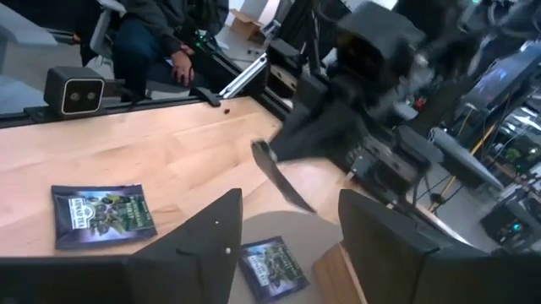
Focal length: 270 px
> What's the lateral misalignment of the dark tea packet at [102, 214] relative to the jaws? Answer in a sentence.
To line the gripper up with the dark tea packet at [102, 214], it needs to move 155 millimeters to the left.
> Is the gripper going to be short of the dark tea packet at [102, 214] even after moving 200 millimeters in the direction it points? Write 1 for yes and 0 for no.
0
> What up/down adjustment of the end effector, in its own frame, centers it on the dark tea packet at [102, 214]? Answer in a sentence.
The gripper-frame vertical offset from the gripper line to the dark tea packet at [102, 214] comes out to 77 millimeters down.
